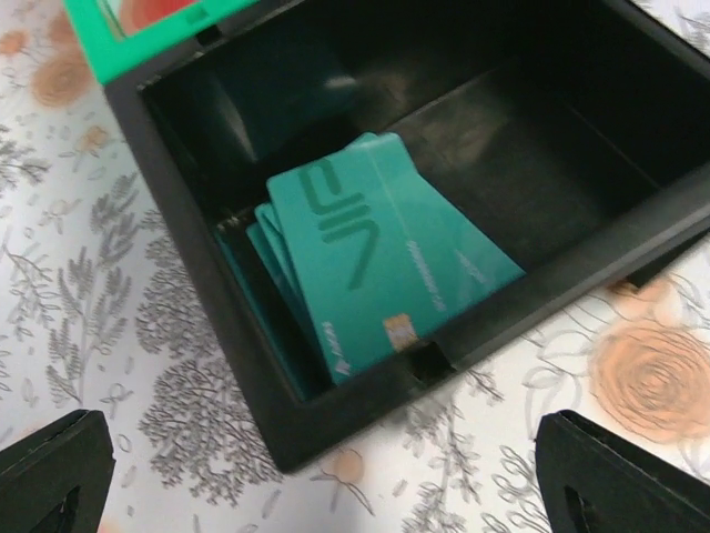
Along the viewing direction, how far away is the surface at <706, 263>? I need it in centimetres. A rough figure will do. about 18 cm
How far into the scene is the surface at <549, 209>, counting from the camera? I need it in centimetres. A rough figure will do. about 19 cm
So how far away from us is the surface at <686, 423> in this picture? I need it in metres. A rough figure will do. about 0.16 m
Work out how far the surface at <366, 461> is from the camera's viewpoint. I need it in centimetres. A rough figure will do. about 16 cm
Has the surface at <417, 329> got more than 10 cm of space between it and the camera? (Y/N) Y
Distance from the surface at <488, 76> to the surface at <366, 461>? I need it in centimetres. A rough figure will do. about 16 cm
